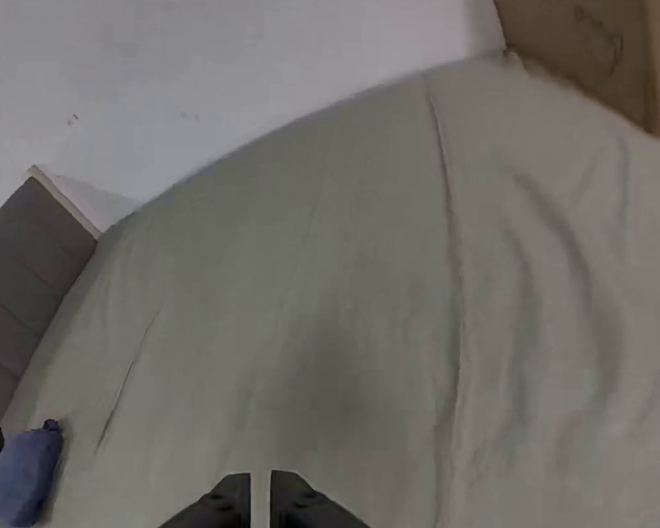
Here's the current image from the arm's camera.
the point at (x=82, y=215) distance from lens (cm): 113.7
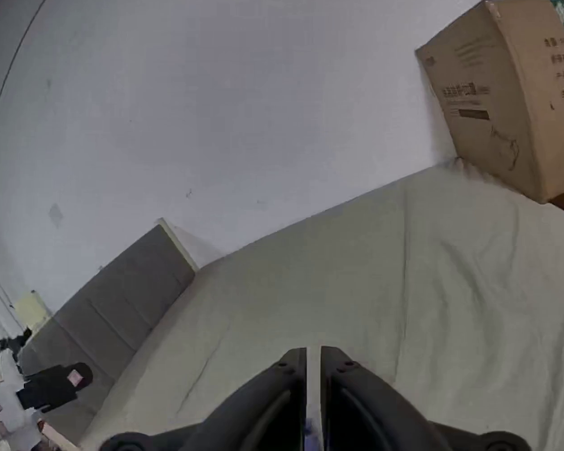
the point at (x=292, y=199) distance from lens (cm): 119.8
